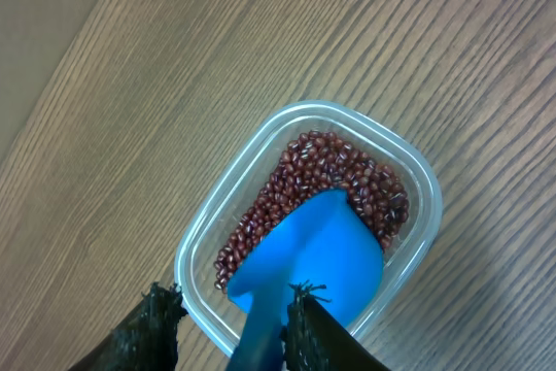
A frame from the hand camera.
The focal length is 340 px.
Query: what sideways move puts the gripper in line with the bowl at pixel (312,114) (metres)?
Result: right: 0.045 metres
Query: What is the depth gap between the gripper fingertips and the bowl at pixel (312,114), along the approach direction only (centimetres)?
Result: 12.9 centimetres
